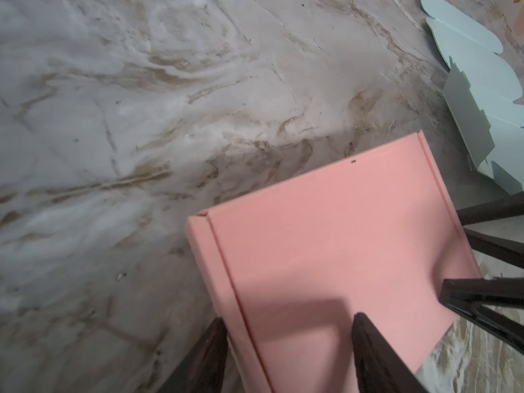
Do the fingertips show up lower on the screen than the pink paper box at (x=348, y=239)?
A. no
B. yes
B.
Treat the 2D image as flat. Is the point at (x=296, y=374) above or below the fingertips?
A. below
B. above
A.
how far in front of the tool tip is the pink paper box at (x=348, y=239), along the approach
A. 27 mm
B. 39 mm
A.
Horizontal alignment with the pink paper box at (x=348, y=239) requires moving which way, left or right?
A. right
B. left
A.
